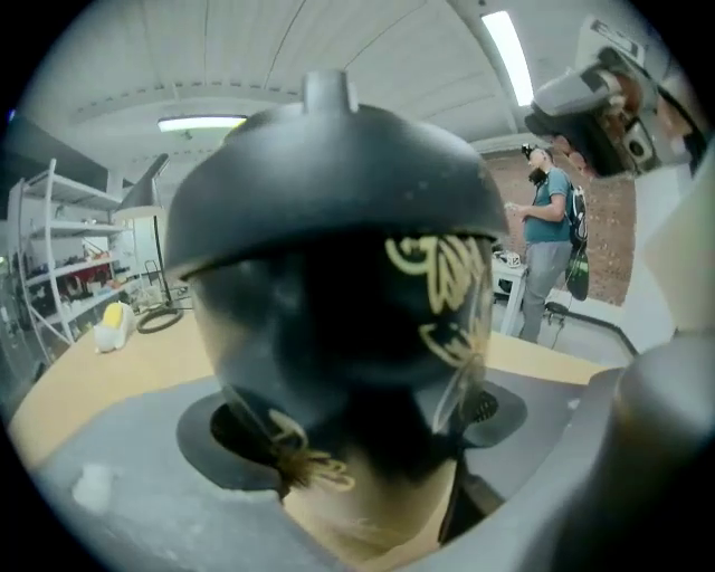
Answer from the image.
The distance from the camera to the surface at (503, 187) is 2.01 m.
